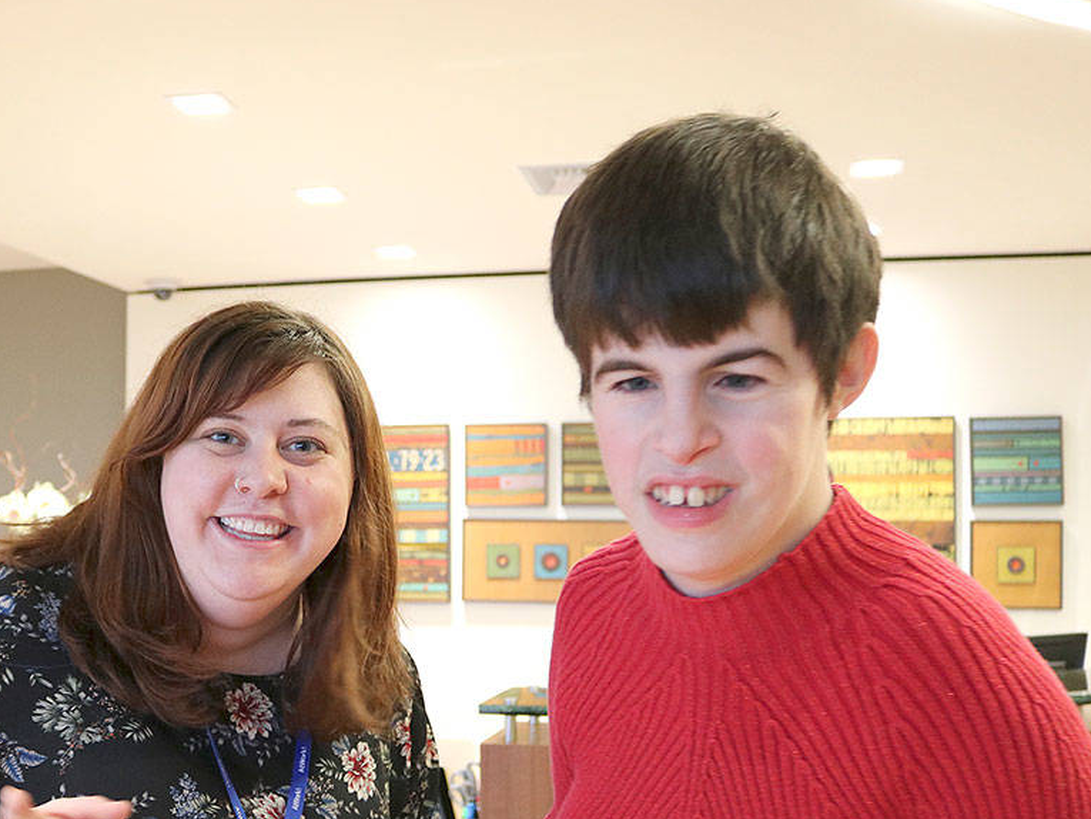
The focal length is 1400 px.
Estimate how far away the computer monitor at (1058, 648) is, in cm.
321.1
